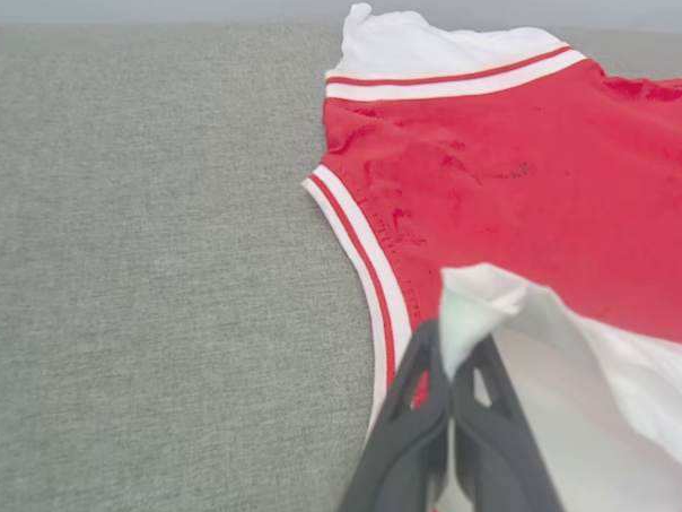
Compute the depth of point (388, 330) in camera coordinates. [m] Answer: 0.216 meters.
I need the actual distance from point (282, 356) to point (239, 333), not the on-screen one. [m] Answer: 0.019 meters.
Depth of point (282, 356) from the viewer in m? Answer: 0.215 meters.
